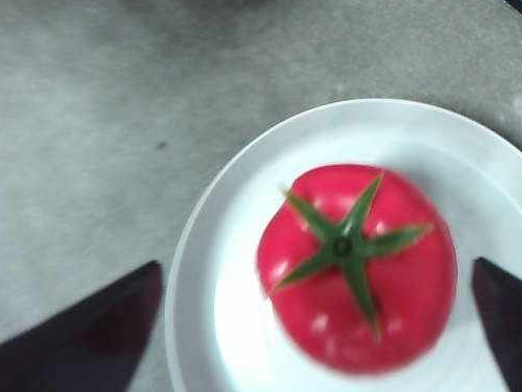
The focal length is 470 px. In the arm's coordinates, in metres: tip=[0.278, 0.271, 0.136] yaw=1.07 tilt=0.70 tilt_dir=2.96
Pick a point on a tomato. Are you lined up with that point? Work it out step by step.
Tomato: at (356, 266)
Going straight down, the gripper lands at: (347, 280)
Error right in the image ~ 0.003 m
Error up in the image ~ 0.005 m
Image right, in the arm's axes = (cos(yaw), sin(yaw)) = (cos(1.07), sin(1.07)) = (0.480, 0.877)
Image up, in the arm's axes = (-sin(yaw), cos(yaw)) = (-0.877, 0.480)
Move = error right * image right + error up * image up = 0.003 * (0.480, 0.877) + 0.005 * (-0.877, 0.480) = (-0.003, 0.005) m
Target = tip + move = (0.278, 0.271) + (-0.003, 0.005) = (0.275, 0.276) m
Length of the move = sqrt((-0.003)**2 + 0.005**2) = 0.006 m
Lined up (within 0.02 m)? 0.006 < 0.02, so yes
